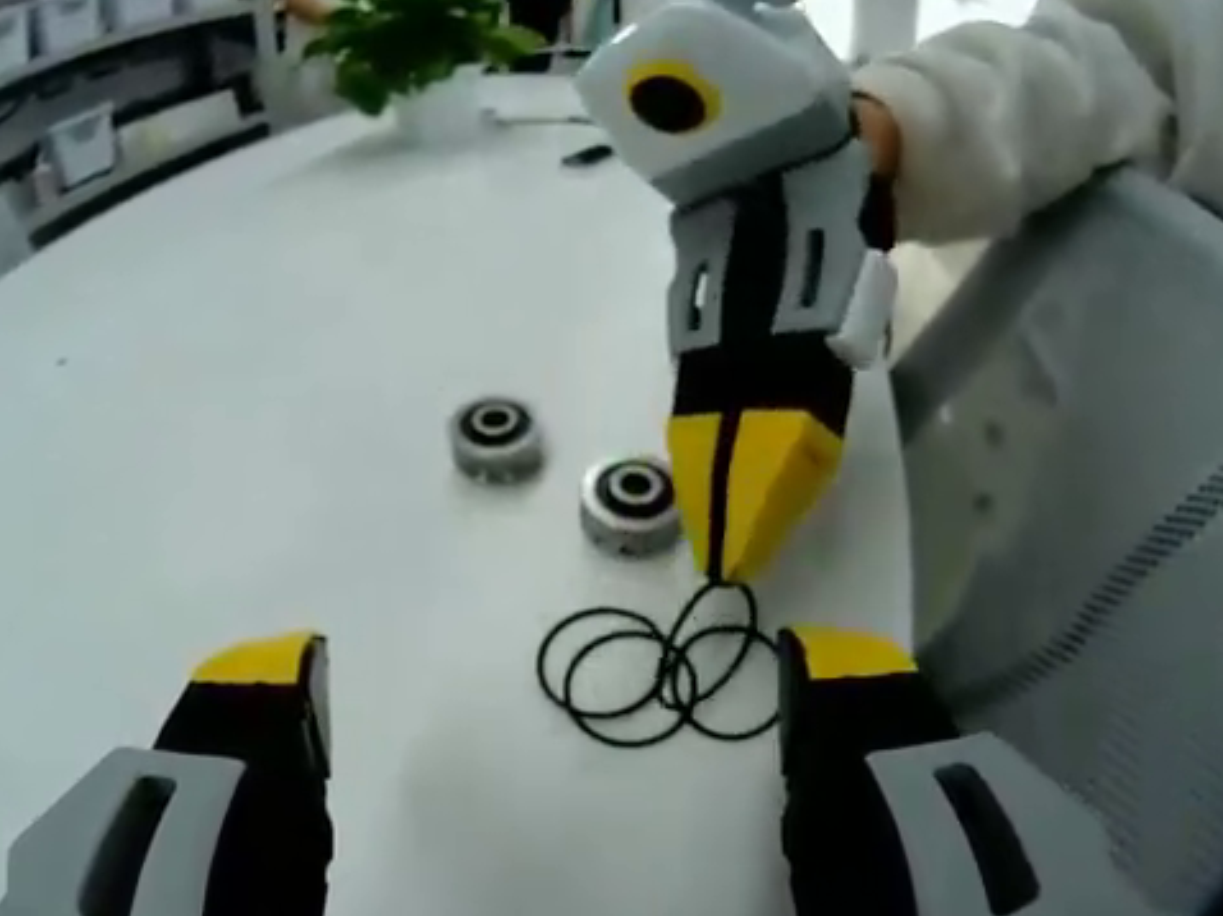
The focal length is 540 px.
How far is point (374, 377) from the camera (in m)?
0.298
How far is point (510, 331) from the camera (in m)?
0.333
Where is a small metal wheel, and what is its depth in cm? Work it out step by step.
Pixel: (628, 500)
Opposite edges: (630, 459), (630, 556)
Apparent size = 556 − 459 = 97 px
Physical size ≈ 3.8 cm
Distance = focal length × physical size ÷ apparent size = 540 × 3.8 ÷ 97 = 21.2 cm
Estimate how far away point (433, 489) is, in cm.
23.2
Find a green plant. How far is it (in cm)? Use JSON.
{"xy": [395, 39], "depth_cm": 64.0}
